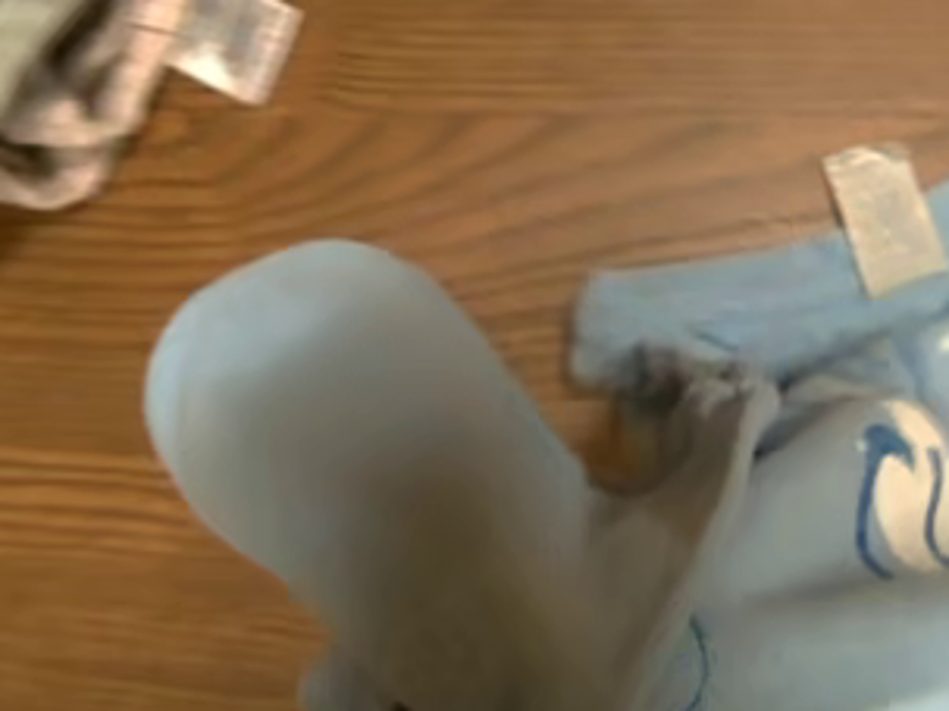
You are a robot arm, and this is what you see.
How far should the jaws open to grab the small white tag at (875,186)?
about 2.6 cm
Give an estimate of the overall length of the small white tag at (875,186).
about 4.7 cm
